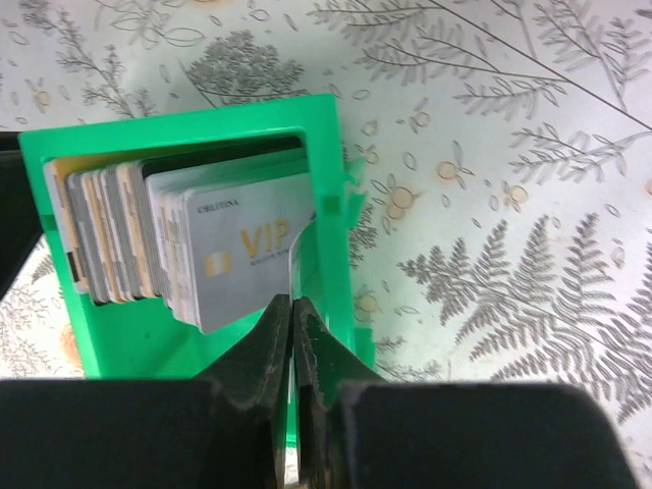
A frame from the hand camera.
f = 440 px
Give me the range from the camera to the surface at [376, 314]. Answer: Looking through the camera, the surface at [376, 314] is about 24.0 cm away.
Check the photo: how much farther is the surface at [169, 332] than the surface at [227, 283]? Answer: Behind the surface at [227, 283], at a greater camera distance, sits the surface at [169, 332], by 6.8 cm.
What distance separates the surface at [452, 50] from the camera? Answer: The camera sees the surface at [452, 50] at a depth of 19.5 cm.
If I'm looking through this camera, how far away is the surface at [315, 162]? Answer: The camera depth at the surface at [315, 162] is 14.0 cm.
Looking at this photo, would you say the surface at [235, 111] is nearer to the camera than the surface at [173, 364]? Reply YES or NO. Answer: YES
